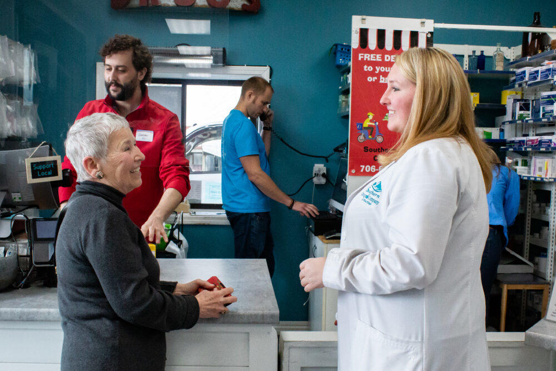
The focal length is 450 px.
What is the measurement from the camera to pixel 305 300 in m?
4.10

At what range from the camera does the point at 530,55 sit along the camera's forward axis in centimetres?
374

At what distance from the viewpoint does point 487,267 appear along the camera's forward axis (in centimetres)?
307

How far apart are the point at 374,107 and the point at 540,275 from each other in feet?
6.70

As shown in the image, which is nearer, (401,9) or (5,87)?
(5,87)

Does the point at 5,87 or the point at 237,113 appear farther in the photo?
the point at 237,113

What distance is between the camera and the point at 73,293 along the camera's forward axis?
1140mm

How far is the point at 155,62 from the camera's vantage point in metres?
2.42

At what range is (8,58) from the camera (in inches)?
86.7

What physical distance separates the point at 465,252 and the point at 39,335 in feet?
4.24

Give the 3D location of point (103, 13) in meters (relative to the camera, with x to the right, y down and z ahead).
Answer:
(-0.90, -0.89, 2.32)

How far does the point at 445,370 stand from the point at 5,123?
2157 mm

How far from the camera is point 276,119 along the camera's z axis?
13.1ft

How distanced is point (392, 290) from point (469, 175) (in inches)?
12.7

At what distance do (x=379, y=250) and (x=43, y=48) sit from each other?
2.01 m

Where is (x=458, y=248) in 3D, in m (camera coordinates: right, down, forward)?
(0.43, 0.15, 1.07)

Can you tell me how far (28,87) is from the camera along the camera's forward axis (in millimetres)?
2229

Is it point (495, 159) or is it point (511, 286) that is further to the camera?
point (511, 286)

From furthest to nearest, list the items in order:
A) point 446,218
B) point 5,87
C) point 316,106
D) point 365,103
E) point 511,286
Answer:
1. point 316,106
2. point 511,286
3. point 365,103
4. point 5,87
5. point 446,218

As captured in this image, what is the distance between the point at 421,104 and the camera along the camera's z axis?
1.12 meters

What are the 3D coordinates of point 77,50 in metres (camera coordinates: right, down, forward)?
(-1.02, -0.68, 2.29)

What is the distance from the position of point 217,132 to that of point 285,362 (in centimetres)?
245

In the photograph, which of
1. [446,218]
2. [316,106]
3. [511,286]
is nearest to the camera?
[446,218]
